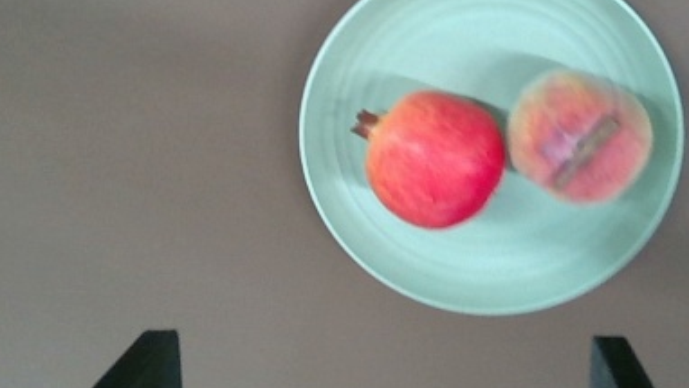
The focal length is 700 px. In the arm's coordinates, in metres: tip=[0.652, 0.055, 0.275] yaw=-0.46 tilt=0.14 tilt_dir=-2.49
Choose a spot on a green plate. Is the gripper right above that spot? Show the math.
Green plate: pixel (466, 22)
Going straight down, the gripper lands at: (438, 111)
Gap right in the image ≈ 0.015 m
Gap up in the image ≈ 0.040 m
Image right, in the arm's axes = (cos(yaw), sin(yaw)) = (cos(-0.46), sin(-0.46)) = (0.896, -0.444)
Image up, in the arm's axes = (-sin(yaw), cos(yaw)) = (0.444, 0.896)
Move = gap right × image right + gap up × image up = 0.015 × (0.896, -0.444) + 0.040 × (0.444, 0.896) = (0.031, 0.029) m
New position = tip + move = (0.652, 0.055) + (0.031, 0.029) = (0.683, 0.084) m
Distance to move = √(0.031² + 0.029²) = 0.042 m
Lined up (within 0.02 m)? 0.042 ≥ 0.02, so no
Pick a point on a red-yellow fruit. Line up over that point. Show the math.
Red-yellow fruit: pixel (435, 161)
Going straight down, the gripper lands at: (438, 111)
Gap right in the image ≈ -0.001 m
Gap up in the image ≈ -0.024 m
Image right, in the arm's axes = (cos(yaw), sin(yaw)) = (cos(-0.46), sin(-0.46)) = (0.896, -0.444)
Image up, in the arm's axes = (-sin(yaw), cos(yaw)) = (0.444, 0.896)
Move = gap right × image right + gap up × image up = -0.001 × (0.896, -0.444) + (-0.024) × (0.444, 0.896) = (-0.012, -0.021) m
New position = tip + move = (0.652, 0.055) + (-0.012, -0.021) = (0.640, 0.034) m
Distance to move = √((-0.012)² + (-0.021)²) = 0.024 m
Lined up already (within 0.02 m)? 0.024 ≥ 0.02, so no
